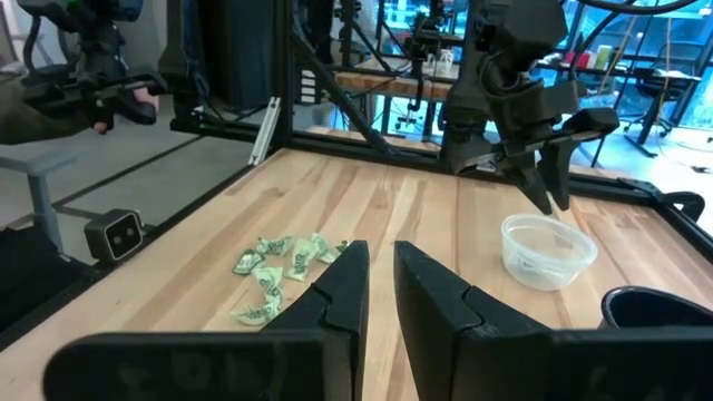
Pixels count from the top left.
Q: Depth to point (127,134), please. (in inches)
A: Point (127,134) sits about 126.3in away.
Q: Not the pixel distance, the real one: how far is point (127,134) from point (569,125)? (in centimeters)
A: That's roughly 363.7cm.
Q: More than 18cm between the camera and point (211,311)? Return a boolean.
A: True
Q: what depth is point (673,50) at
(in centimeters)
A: 344.8cm, roughly.
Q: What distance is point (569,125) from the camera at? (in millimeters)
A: The camera is 415mm from point (569,125).
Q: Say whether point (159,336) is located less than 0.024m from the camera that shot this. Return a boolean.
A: False
